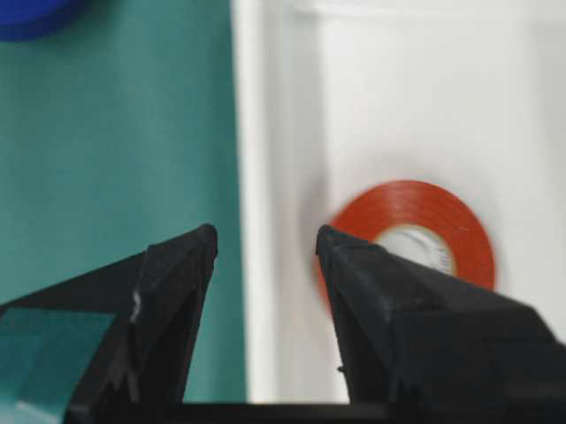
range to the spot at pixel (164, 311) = 10.8 cm
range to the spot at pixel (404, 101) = 26.5 cm
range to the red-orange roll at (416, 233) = 24.7 cm
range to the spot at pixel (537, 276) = 26.4 cm
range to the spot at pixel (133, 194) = 24.8 cm
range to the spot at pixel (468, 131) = 26.7 cm
